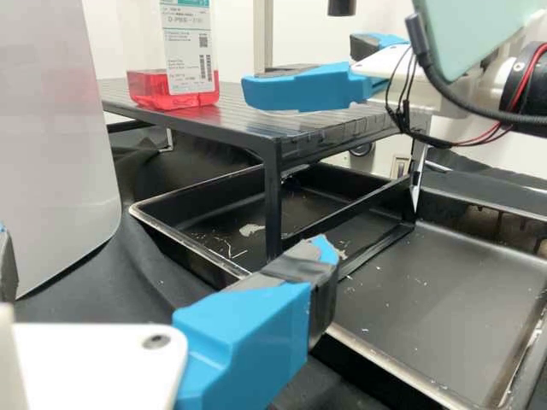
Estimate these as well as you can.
Operator: How far does the point at x=342, y=43 lie from the point of view of this shot?
Robot: 653 mm
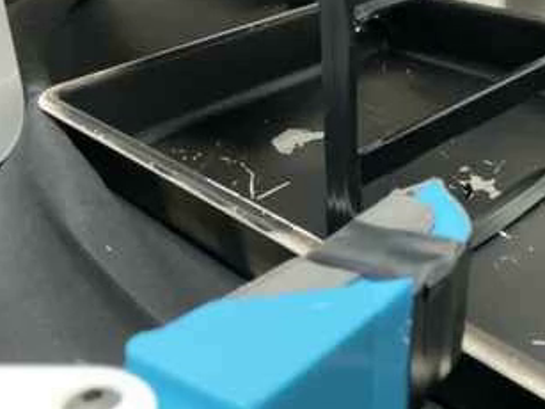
Operator: How far does the point at x=70, y=66 lie from the point of view of this shot?
Robot: 530 mm
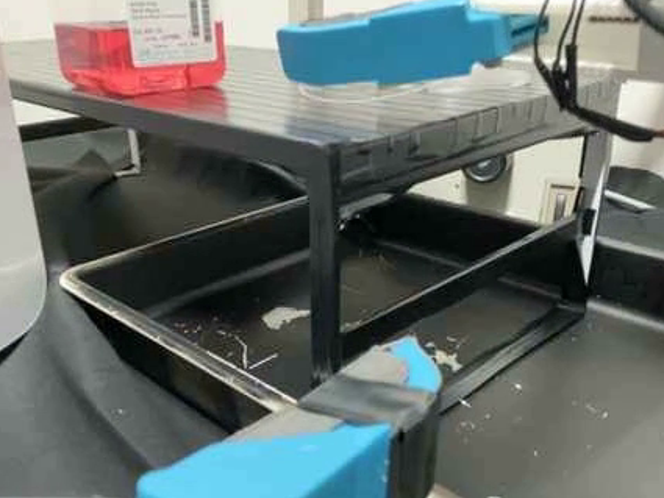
Operator: How far does the point at x=228, y=267 lie from the point of view of this shot?
Robot: 459 mm
